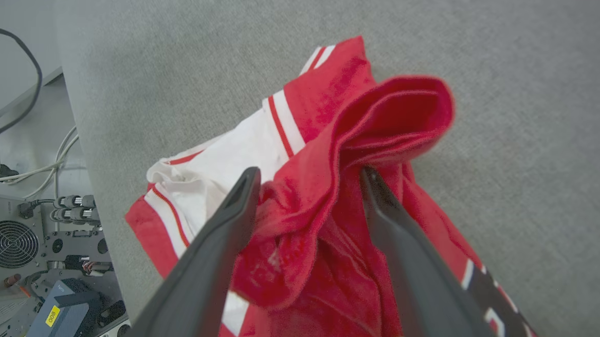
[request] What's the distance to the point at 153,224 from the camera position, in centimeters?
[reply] around 17.6 centimeters
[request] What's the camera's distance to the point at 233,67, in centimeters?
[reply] around 20.0 centimeters
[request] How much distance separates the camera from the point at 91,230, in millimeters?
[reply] around 425 millimeters
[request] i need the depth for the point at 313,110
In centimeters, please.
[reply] around 14.1 centimeters
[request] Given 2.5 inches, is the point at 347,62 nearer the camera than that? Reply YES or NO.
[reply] NO
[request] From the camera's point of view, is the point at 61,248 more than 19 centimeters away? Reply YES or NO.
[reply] YES
